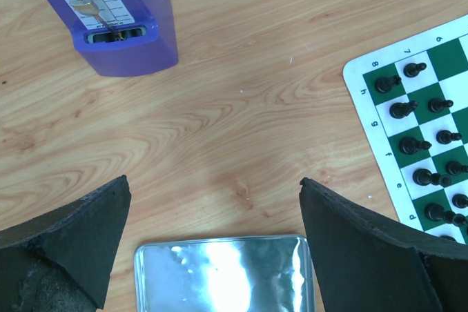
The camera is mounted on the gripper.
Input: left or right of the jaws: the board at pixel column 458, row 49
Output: right
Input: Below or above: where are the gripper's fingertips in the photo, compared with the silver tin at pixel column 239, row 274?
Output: above
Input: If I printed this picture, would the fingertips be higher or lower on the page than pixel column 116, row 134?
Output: lower
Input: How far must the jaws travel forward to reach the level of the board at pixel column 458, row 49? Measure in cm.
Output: 20.8 centimetres
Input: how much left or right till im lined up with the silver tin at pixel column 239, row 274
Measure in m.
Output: 0.026 metres right
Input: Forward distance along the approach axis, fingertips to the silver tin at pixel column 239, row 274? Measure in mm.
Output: 20 millimetres
